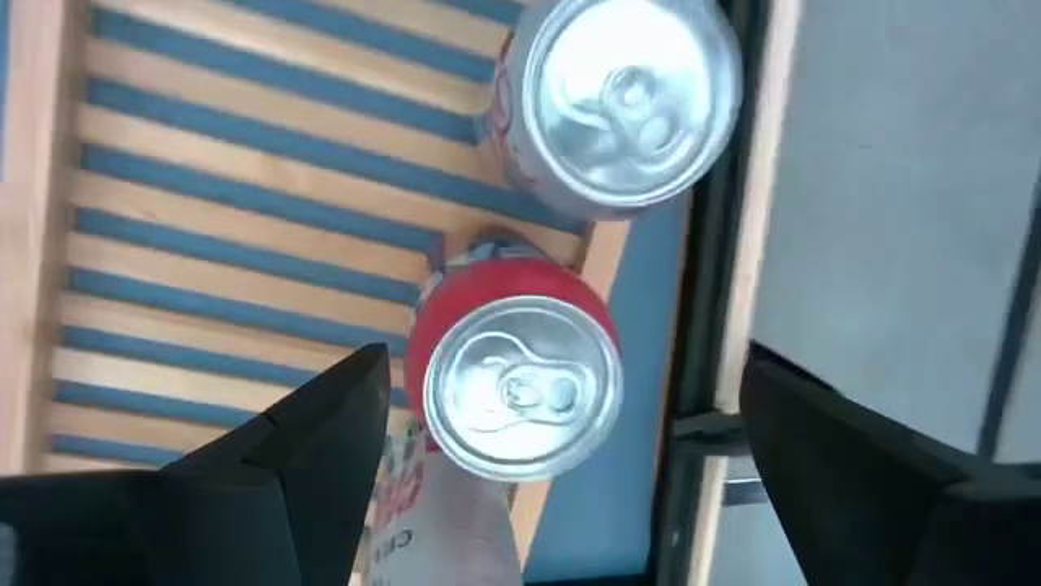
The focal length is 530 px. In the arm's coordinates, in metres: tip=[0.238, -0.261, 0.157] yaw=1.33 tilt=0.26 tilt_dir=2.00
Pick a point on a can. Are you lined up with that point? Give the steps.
Can: at (511, 352)
Where the gripper would land: (539, 342)
Gap right in the image ≈ -0.008 m
Gap up in the image ≈ -0.003 m
Image right, in the arm's axes = (cos(yaw), sin(yaw)) = (cos(1.33), sin(1.33)) = (0.238, 0.971)
Image up, in the arm's axes = (-sin(yaw), cos(yaw)) = (-0.971, 0.238)
Move = gap right × image right + gap up × image up = -0.008 × (0.238, 0.971) + (-0.003) × (-0.971, 0.238) = (0.001, -0.008) m
Goal = tip + move = (0.238, -0.261) + (0.001, -0.008) = (0.239, -0.269) m
Distance to move = √(0.001² + (-0.008)²) = 0.008 m
Lined up (within 0.02 m)? 0.008 < 0.02, so yes
